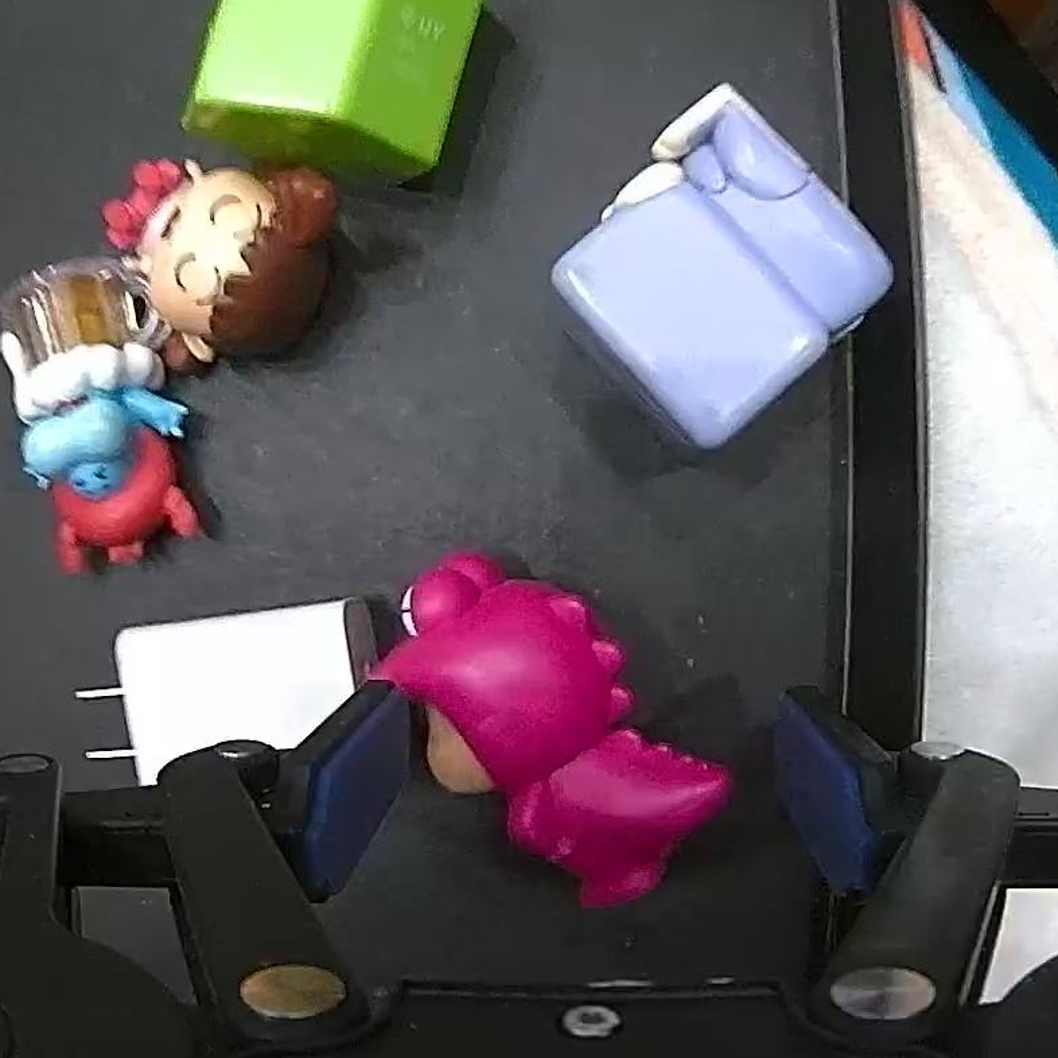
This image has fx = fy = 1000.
Going by the photo, to move the magenta toy near [512, 669] to where the lilac cube toy near [722, 275] is, would you go right or left?
Answer:
right
Is the measured width of the lilac cube toy near [722, 275] above 3.2 centimetres? Yes or no?
Answer:
Yes.
Is the lilac cube toy near [722, 275] down or up from the magenta toy near [512, 669], going by the image?
Answer:
up
